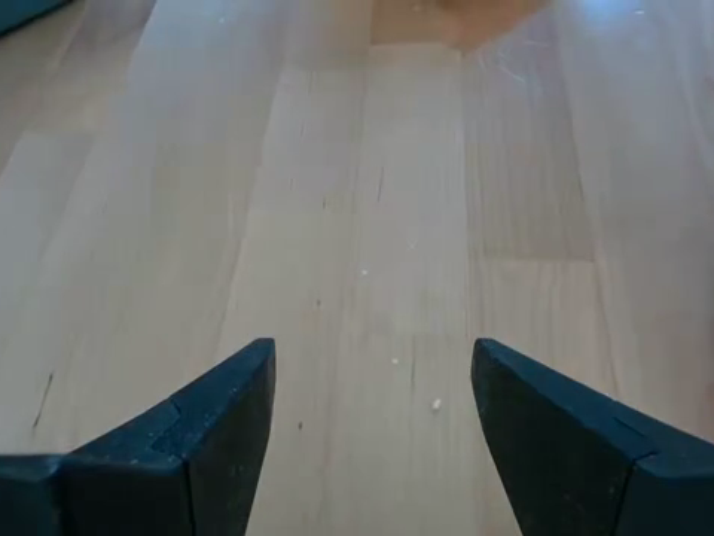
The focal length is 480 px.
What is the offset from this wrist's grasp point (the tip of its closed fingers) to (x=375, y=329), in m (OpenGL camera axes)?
(0.004, -0.003, -0.074)

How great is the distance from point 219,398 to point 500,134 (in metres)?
0.19

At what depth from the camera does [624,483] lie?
0.200ft

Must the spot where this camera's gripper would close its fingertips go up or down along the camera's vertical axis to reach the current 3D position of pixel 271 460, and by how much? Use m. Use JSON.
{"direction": "down", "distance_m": 0.046}

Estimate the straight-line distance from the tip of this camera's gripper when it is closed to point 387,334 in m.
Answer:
0.07

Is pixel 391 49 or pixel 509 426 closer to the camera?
pixel 509 426

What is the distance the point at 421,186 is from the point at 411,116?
4.3 cm

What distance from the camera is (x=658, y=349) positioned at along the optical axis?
17.2 cm

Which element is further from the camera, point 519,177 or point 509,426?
point 519,177

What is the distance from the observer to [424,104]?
0.24m

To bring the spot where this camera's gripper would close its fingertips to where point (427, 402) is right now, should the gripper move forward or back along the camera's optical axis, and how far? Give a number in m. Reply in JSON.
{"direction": "forward", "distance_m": 0.060}

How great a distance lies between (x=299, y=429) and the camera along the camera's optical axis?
0.552 ft

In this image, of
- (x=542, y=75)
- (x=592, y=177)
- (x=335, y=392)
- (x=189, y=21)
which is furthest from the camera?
(x=189, y=21)

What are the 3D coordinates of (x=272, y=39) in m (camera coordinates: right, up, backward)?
(-0.049, 0.131, -0.274)

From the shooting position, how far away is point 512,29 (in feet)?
0.85

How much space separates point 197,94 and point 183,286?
0.12 m

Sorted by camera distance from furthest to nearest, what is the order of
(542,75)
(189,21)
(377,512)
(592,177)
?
1. (189,21)
2. (542,75)
3. (592,177)
4. (377,512)

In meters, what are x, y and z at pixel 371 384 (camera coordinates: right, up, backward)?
(0.005, -0.042, -0.174)

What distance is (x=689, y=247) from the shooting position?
0.19 m

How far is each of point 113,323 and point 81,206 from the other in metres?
0.07

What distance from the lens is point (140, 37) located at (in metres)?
0.29

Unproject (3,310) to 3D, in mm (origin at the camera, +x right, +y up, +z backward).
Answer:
(-156, -19, -202)

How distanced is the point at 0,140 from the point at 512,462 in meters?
0.30

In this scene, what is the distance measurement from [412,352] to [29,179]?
215 millimetres

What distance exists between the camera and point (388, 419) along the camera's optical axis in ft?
0.55

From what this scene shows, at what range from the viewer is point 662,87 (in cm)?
23.0

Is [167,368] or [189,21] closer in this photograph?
[167,368]
